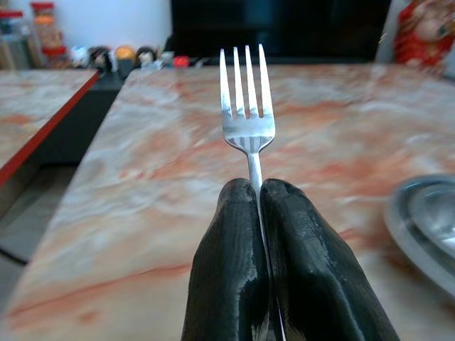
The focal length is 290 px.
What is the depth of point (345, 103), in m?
0.624
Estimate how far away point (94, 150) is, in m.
0.427
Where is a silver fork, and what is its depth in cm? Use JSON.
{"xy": [250, 134], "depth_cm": 12.5}
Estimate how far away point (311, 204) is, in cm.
7.6
